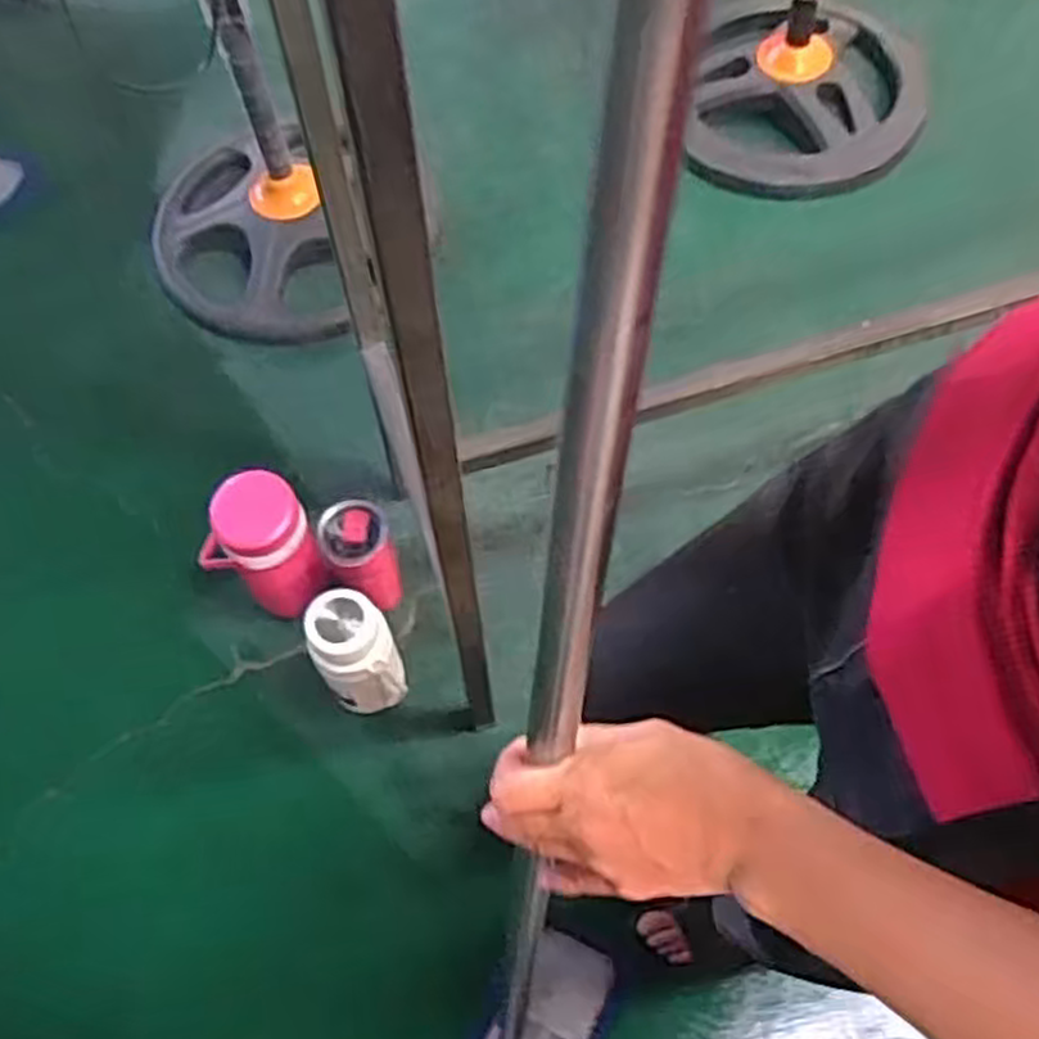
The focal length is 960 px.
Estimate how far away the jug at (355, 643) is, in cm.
121.1
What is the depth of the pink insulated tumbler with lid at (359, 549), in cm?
128.2
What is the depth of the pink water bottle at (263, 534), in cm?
126.2
